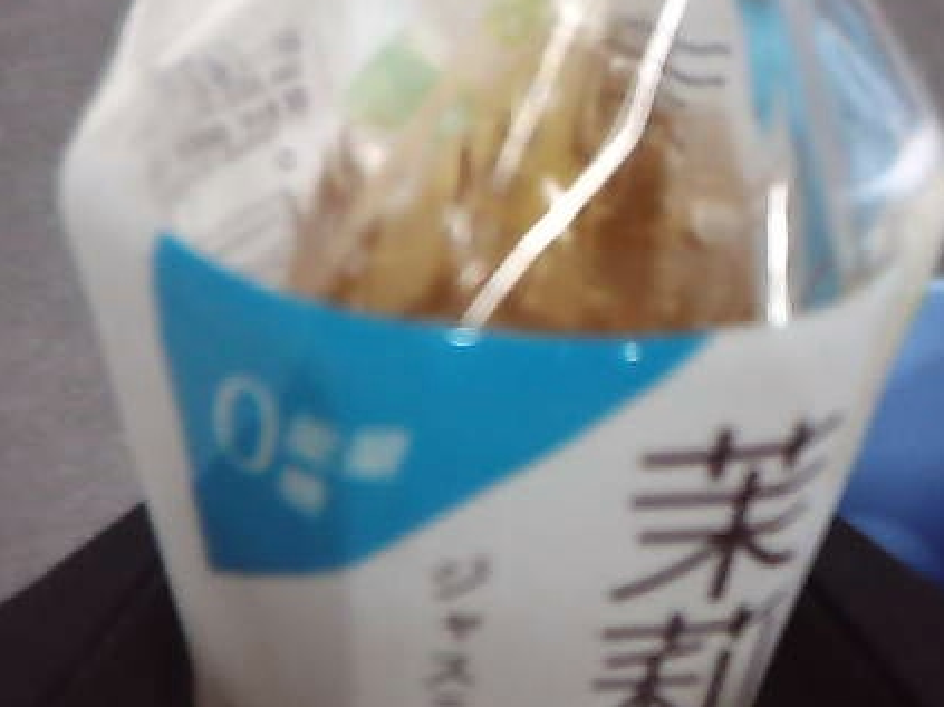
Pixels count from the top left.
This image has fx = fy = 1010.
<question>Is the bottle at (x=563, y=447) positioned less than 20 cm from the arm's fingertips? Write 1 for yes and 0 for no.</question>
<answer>1</answer>
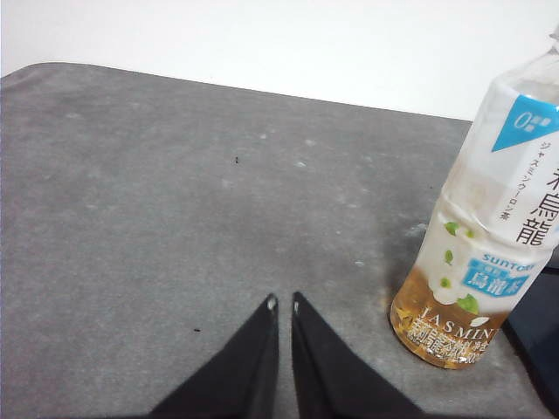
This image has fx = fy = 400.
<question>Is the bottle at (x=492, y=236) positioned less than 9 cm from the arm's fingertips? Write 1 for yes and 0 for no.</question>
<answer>0</answer>
